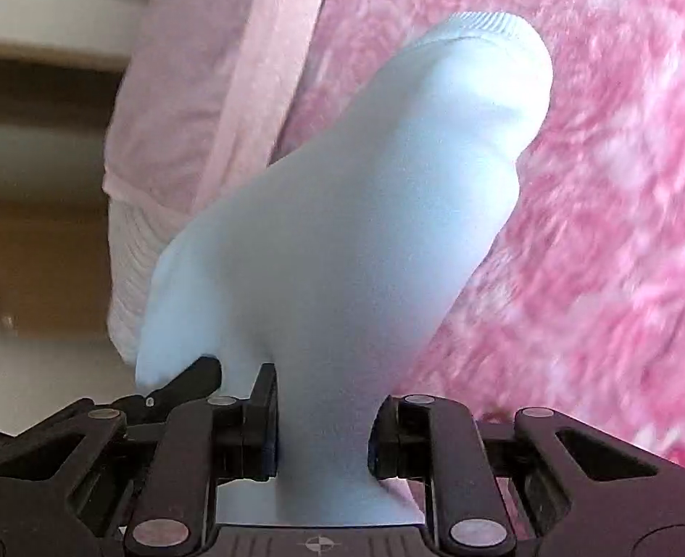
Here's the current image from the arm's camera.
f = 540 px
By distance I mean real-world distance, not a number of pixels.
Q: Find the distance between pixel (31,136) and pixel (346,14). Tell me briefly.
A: Somewhere around 2330 mm.
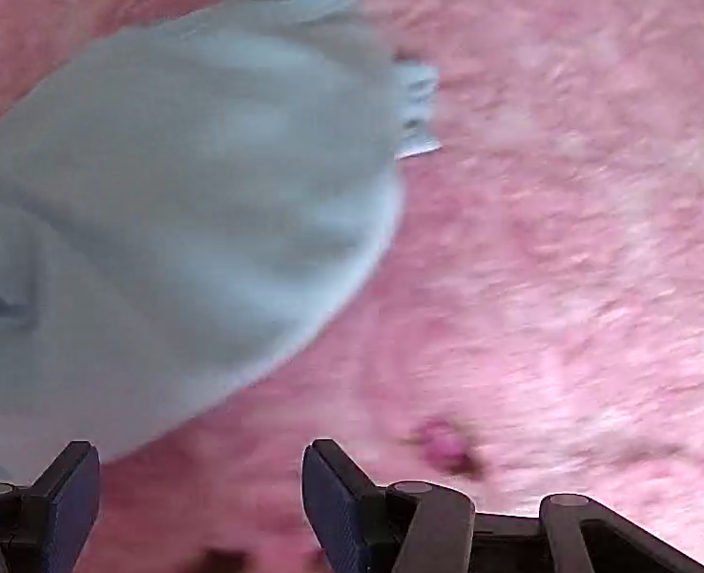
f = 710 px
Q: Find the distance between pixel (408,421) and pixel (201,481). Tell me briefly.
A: Somewhere around 112 mm.
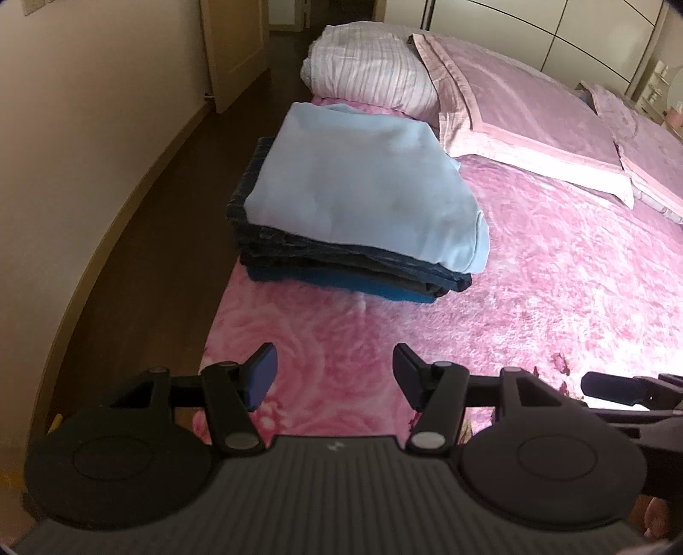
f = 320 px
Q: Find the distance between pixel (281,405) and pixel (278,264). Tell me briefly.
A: Somewhere around 172 mm.
